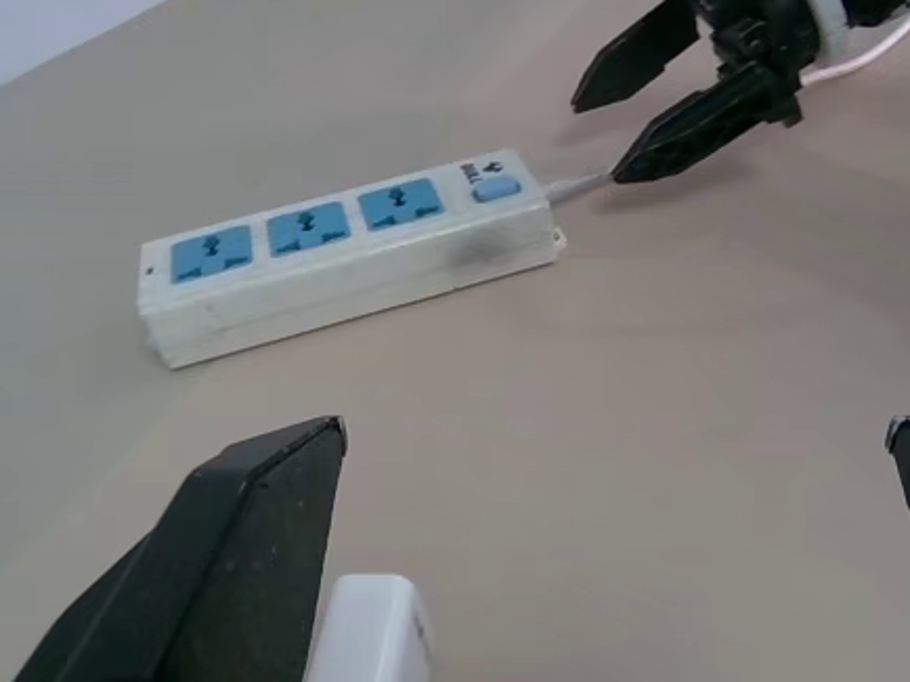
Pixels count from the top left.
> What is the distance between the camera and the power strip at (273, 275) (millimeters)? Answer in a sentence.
The power strip at (273, 275) is at a depth of 320mm.
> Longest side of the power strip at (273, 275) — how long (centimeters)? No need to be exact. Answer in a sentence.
At full length, the power strip at (273, 275) measures close to 16cm.
